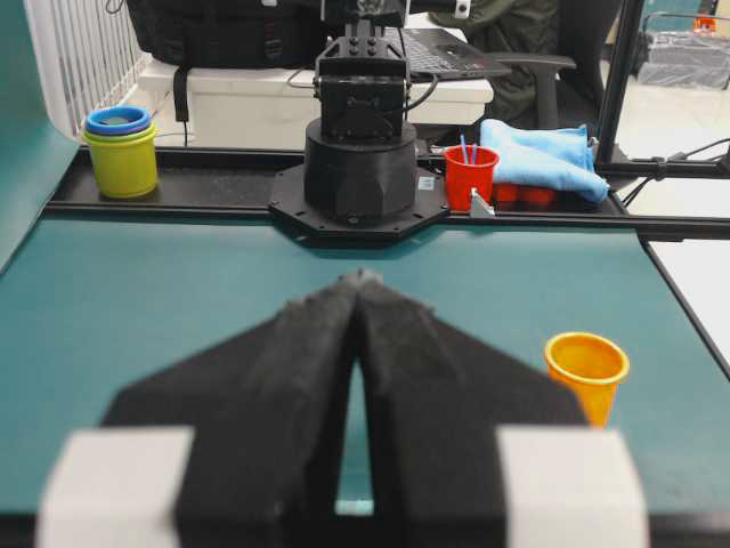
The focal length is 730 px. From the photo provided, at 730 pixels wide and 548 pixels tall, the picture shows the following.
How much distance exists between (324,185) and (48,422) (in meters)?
0.687

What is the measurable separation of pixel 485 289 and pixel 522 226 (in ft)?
0.484

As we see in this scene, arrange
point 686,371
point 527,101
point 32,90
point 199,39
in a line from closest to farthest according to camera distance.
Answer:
point 686,371 → point 32,90 → point 199,39 → point 527,101

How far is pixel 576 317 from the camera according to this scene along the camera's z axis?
0.666m

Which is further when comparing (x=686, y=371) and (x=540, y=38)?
(x=540, y=38)

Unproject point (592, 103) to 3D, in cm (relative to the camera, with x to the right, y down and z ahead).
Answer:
(72.4, -50.0, 218.0)

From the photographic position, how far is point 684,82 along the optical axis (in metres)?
4.708

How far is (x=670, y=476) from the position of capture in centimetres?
8.9

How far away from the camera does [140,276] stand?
0.708 meters

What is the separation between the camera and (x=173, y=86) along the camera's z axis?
1.251 m

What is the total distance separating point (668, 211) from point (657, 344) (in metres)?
0.289

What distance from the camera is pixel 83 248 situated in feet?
2.472

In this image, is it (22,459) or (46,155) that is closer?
(22,459)

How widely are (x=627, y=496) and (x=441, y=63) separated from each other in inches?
52.86

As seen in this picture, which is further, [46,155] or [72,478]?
[46,155]

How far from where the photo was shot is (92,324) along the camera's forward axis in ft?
2.091

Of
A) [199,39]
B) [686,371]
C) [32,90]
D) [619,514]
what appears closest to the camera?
[619,514]

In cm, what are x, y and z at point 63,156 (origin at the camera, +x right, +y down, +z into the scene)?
(-36.0, -14.0, 90.2)

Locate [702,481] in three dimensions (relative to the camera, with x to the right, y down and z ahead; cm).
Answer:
(4.3, 2.6, 8.9)

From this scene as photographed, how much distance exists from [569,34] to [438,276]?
1759mm

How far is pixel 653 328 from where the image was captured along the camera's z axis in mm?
657

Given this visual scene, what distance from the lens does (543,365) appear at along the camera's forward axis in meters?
0.105

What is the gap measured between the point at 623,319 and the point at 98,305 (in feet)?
1.581
